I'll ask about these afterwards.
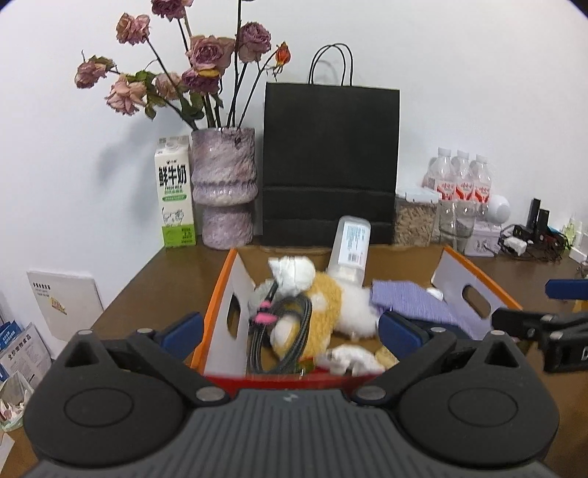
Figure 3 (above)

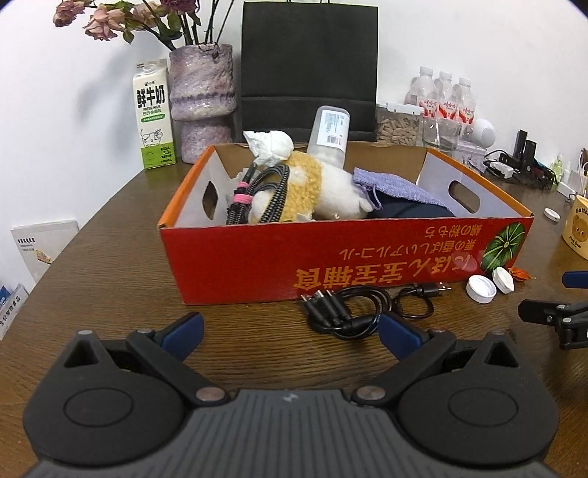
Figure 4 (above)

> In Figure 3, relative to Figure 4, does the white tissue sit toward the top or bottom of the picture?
bottom
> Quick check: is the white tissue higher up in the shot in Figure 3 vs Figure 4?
no
